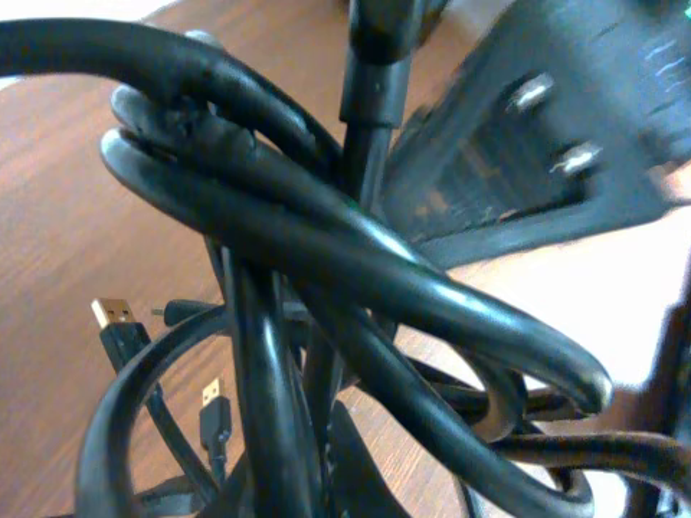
Please report the distance between the lens and the surface at [269, 202]. (Unit: metres) Leave out the unit. -> 0.067
Depth reading at the surface at [649, 308], in metres? Leave out the unit. -> 0.469
Does the surface at [467, 150] appear closer to the camera than the surface at [506, 494] in this picture? -> No
Compare the surface at [621, 308] with the surface at [267, 274]: which one is closer to the camera? -> surface at [267, 274]
What depth would a depth sensor at the camera report for the surface at [330, 249], in metres? Leave out the unit. -> 0.065
Determine the distance from the surface at [506, 494] to the surface at [649, 308]. (Unit: metres) Leave out the unit. -> 0.474
distance from the surface at [267, 274] to the surface at [621, 308], in metres? Leave out the unit. -> 0.483
